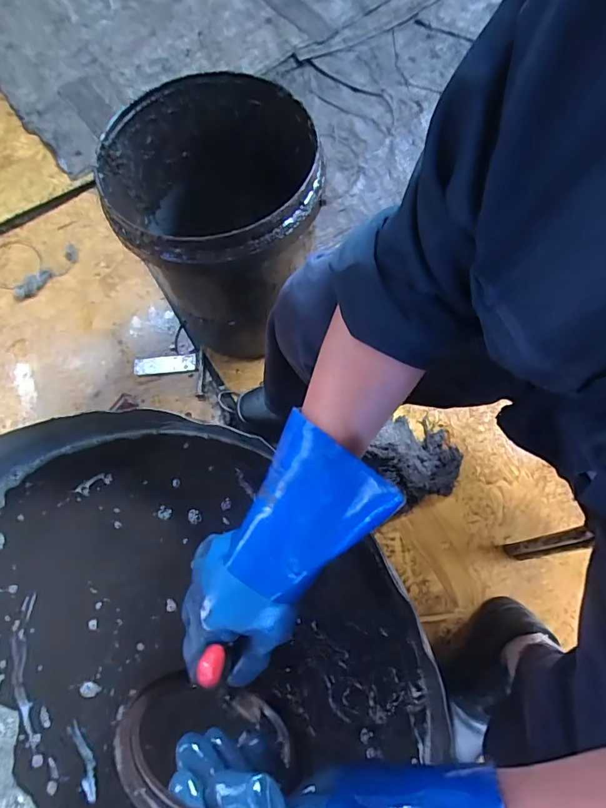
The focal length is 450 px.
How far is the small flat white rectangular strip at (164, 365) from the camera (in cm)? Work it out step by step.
Endpoints: (133, 369), (196, 362)
Actual size ~ 12.1 cm
Size in pixels = sqrt((196 - 133)**2 + (369 - 362)**2) = 63 px
Distance = focal length * actual size / size in pixels = 450 * 12.1 / 63 = 86.4 cm
